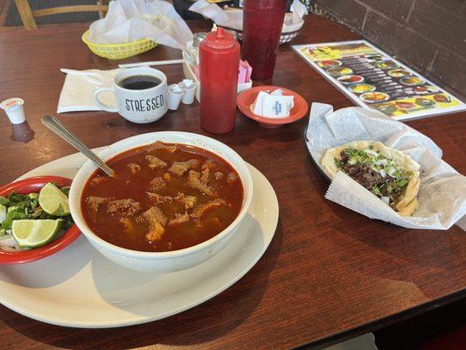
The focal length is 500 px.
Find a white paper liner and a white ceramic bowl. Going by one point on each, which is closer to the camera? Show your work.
White paper liner: pixel (396, 136), depth ~ 73.2 cm
White ceramic bowl: pixel (170, 255), depth ~ 51.0 cm
Comparison: 51.0 < 73.2
Closer to the camera: white ceramic bowl
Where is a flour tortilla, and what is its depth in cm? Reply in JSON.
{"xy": [388, 153], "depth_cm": 71.3}
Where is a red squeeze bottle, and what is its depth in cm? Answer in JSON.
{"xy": [219, 81], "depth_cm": 72.9}
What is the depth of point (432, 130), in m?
0.83
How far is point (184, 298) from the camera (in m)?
0.53
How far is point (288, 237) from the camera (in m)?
0.62
